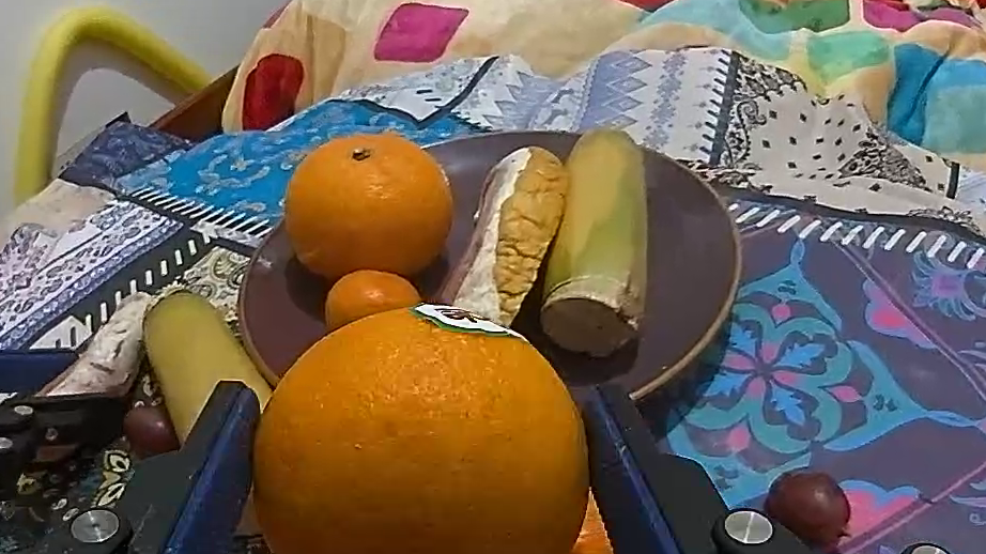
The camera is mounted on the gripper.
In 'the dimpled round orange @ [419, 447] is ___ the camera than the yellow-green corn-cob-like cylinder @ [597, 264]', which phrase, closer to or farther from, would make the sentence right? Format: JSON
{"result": "closer to"}

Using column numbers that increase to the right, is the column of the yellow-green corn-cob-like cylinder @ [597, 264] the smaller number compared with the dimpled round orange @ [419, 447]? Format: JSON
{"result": "no"}

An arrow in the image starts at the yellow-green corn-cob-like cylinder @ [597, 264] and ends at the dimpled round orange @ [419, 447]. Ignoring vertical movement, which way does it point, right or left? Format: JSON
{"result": "left"}

